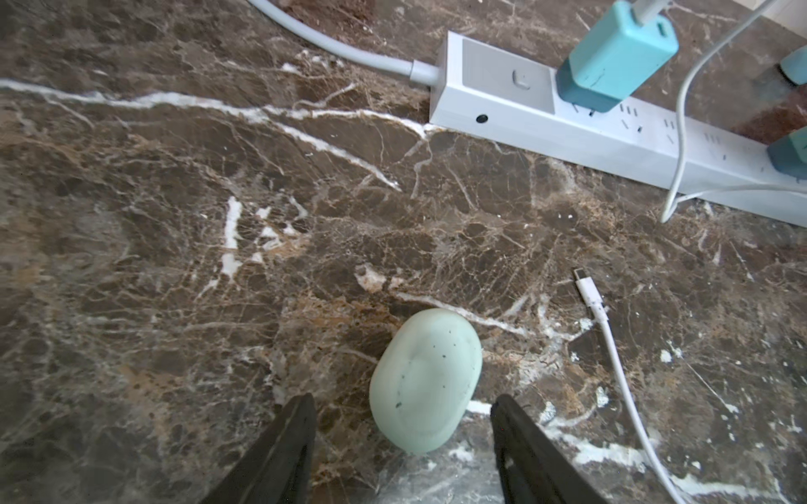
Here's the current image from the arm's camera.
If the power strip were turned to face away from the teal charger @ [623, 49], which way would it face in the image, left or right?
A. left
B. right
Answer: A
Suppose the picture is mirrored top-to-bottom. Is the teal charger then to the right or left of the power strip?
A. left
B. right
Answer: B
